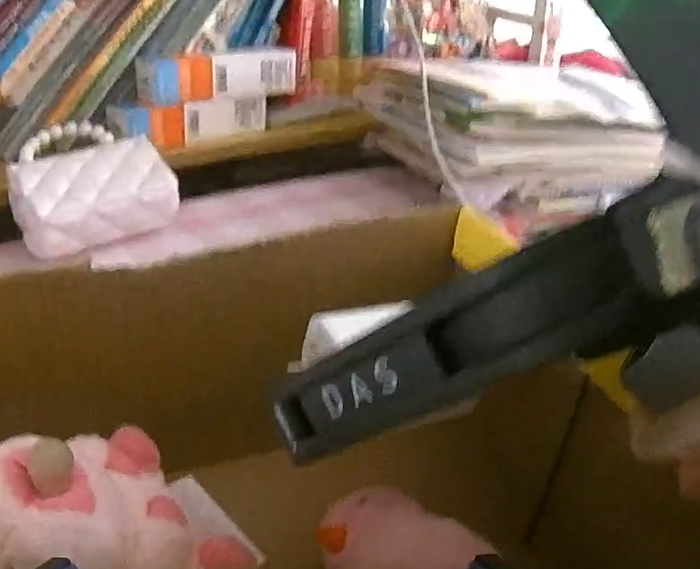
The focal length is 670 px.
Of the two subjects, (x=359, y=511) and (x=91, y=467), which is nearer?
(x=91, y=467)

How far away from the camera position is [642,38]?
11.5 cm

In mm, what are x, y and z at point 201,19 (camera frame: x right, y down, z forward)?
(-136, -264, 617)

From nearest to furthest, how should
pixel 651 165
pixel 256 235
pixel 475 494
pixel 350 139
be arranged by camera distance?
pixel 475 494, pixel 256 235, pixel 651 165, pixel 350 139

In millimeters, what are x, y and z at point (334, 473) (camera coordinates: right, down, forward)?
(-7, 90, 313)

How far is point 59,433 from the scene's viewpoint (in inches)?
10.14

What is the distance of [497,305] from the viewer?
5.02 inches

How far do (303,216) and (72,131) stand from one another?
0.727ft

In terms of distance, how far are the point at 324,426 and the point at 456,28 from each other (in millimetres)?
696

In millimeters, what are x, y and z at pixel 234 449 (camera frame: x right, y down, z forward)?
(-54, 77, 307)

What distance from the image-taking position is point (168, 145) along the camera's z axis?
0.595 meters

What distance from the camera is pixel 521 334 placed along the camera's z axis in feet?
0.409

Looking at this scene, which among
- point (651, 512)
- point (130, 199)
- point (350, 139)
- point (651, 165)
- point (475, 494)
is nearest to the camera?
point (651, 512)

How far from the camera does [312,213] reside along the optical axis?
58.2 centimetres

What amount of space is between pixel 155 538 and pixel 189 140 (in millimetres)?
479

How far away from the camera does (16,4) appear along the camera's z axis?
505 mm

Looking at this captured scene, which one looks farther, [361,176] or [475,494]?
[361,176]

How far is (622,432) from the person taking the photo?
22.2 centimetres

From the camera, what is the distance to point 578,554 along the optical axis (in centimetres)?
24.7

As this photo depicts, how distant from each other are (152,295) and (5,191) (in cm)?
34.6

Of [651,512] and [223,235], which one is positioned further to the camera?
[223,235]

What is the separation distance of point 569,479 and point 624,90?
18.92 inches

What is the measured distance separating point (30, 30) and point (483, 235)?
0.455m
